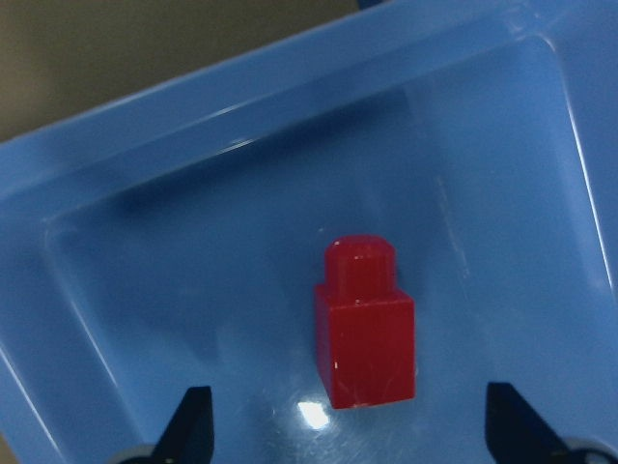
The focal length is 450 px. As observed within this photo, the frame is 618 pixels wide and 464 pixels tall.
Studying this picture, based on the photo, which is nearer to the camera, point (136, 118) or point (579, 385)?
point (136, 118)

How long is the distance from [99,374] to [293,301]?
0.078 metres

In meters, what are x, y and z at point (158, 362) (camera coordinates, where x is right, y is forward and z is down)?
(-0.060, 0.175, 0.050)

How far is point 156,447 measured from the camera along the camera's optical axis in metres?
0.112

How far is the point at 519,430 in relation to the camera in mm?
121

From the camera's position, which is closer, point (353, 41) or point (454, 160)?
point (353, 41)

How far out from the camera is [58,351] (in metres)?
0.156

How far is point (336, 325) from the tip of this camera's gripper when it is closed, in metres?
0.026

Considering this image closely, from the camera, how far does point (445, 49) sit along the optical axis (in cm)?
16.7

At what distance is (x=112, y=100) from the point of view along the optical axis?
0.158 m

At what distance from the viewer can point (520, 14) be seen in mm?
166

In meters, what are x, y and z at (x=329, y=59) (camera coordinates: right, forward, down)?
(0.006, 0.147, -0.057)

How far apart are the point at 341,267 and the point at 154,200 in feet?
0.240

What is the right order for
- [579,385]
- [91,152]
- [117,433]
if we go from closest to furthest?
[91,152]
[117,433]
[579,385]

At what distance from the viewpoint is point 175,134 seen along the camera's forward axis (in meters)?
0.151

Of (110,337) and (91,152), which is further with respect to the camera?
(110,337)

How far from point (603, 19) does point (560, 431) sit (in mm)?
181

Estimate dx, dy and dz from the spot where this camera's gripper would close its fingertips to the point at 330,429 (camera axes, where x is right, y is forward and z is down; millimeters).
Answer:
(-4, 33, 27)

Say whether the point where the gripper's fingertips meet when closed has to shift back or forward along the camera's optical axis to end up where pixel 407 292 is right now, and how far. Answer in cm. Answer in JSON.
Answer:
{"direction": "forward", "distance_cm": 3.0}

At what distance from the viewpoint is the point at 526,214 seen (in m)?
0.193

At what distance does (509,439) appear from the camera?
0.127 metres

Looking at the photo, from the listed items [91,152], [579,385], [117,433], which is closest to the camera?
[91,152]

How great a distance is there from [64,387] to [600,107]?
22.7 cm

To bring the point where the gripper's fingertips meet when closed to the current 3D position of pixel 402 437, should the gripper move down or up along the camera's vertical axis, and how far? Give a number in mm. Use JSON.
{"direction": "down", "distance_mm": 34}

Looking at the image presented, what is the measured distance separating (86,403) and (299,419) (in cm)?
8.3

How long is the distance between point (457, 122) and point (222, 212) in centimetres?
10.0

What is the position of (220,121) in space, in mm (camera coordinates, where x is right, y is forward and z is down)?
(-31, 153, -39)
